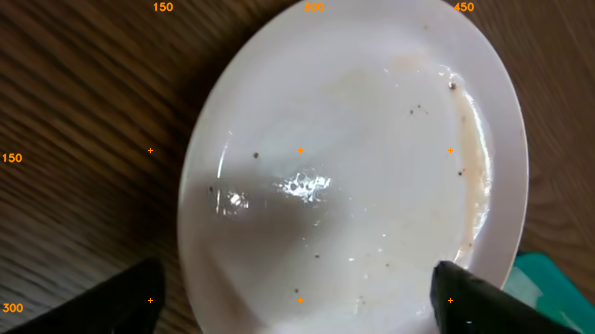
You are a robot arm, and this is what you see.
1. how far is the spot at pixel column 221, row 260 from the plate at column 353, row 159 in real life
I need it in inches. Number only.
2.9
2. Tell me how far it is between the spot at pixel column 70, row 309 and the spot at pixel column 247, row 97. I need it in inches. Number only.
3.3
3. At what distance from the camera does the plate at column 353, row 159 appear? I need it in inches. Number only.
5.5
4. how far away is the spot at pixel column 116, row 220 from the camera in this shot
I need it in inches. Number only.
4.5
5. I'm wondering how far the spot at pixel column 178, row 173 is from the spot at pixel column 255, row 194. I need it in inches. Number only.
1.3
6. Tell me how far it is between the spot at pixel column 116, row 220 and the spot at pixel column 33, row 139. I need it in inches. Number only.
1.5
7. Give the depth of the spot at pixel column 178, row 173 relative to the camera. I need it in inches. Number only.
4.8
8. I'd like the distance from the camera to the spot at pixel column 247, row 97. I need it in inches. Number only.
4.6
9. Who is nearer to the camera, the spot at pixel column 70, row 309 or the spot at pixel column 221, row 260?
spot at pixel column 70, row 309
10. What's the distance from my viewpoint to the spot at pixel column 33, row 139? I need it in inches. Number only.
4.0
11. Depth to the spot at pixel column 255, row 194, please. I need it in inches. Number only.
4.9
